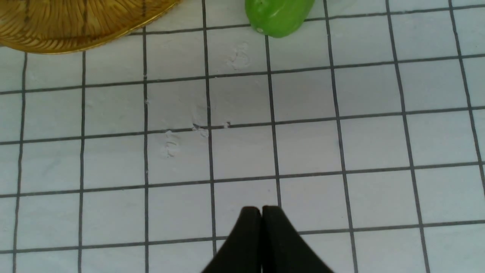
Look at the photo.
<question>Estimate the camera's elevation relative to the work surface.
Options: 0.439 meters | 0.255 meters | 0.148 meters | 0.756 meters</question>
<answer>0.255 meters</answer>
